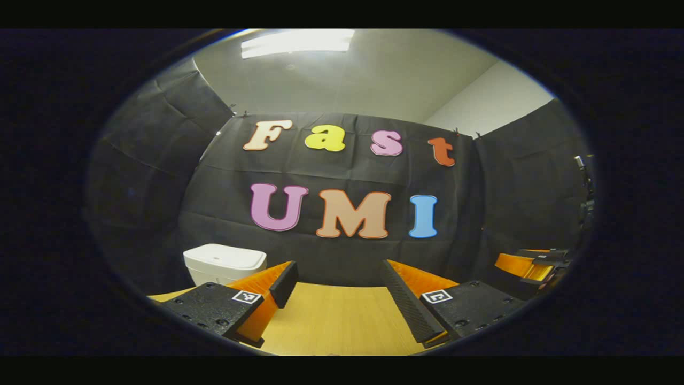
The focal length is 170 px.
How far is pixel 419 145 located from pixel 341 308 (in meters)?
1.012

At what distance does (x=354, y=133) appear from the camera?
922 millimetres

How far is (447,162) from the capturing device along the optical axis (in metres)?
0.800

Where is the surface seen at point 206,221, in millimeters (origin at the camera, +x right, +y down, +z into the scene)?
(-774, 174, 718)

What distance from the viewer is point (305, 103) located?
1.901 metres

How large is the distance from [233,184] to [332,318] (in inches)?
34.72

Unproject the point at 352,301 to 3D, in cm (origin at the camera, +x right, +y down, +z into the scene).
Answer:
(4.7, 52.0, 58.1)

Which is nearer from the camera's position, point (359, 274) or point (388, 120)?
point (359, 274)

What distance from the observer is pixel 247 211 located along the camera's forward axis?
78.7cm

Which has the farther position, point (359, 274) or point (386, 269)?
point (359, 274)

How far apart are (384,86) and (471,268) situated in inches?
83.21

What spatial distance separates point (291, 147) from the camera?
2.903 feet

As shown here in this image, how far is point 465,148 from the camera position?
794mm

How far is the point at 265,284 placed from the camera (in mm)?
92

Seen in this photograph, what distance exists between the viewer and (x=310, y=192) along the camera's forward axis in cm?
80.6

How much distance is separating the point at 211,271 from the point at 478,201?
3.736 ft

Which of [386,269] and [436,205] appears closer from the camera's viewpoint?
[386,269]

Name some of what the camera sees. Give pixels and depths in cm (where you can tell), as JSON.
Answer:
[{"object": "white garbage bin", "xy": [225, 262]}, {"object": "wooden desktop", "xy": [342, 320], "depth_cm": 42.3}]
